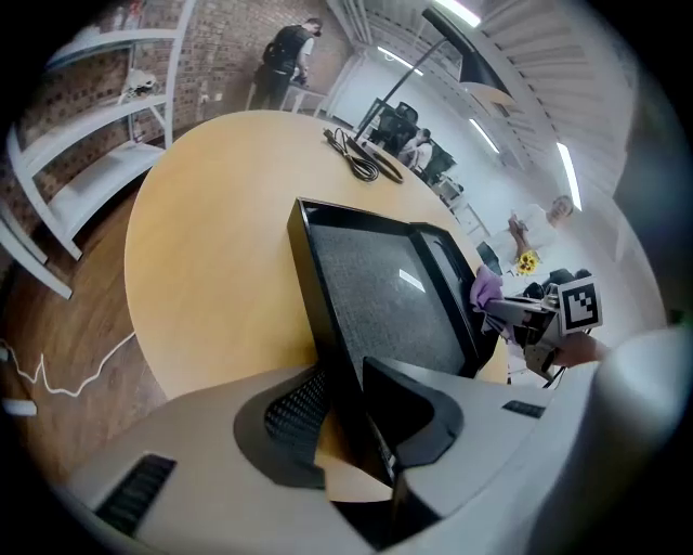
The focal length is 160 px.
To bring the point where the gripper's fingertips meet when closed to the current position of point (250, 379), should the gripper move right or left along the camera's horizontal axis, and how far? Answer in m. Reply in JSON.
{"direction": "left", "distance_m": 0.058}

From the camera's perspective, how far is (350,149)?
38.9 cm

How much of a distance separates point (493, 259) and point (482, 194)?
140.97 inches

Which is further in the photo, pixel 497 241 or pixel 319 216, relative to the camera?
pixel 497 241

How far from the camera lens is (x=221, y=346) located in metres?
0.086

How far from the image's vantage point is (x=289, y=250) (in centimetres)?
14.7

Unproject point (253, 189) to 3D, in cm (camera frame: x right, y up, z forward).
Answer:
(-10.9, 10.0, 16.6)

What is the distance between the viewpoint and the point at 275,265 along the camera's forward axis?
5.31 inches

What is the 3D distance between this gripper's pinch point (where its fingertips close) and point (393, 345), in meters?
0.045

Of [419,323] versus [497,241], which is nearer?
[419,323]

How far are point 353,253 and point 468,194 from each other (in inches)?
208.34

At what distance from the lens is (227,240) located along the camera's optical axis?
0.403 ft

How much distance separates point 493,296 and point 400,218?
21.9 cm

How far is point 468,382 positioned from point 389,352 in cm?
7.7

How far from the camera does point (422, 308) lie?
17.1 cm

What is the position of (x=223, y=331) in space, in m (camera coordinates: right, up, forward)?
(-0.081, -0.038, 0.091)

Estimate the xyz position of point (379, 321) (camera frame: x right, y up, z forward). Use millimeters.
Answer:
(30, -42, 143)

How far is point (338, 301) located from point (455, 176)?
5.365m

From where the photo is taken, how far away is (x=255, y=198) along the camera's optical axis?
6.27 inches

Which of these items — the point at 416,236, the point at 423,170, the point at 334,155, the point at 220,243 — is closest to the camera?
the point at 220,243

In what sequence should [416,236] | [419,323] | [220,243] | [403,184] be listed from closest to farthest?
1. [220,243]
2. [419,323]
3. [416,236]
4. [403,184]

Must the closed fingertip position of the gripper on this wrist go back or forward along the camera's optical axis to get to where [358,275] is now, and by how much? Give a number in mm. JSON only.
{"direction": "forward", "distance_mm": 42}

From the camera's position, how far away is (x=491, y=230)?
281.8 centimetres

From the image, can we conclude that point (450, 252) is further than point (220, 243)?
Yes

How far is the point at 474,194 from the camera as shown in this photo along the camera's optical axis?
136.28 inches

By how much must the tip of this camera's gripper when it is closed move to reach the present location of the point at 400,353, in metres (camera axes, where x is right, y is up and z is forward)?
(0.040, -0.019, 0.026)

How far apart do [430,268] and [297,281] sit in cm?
17.4
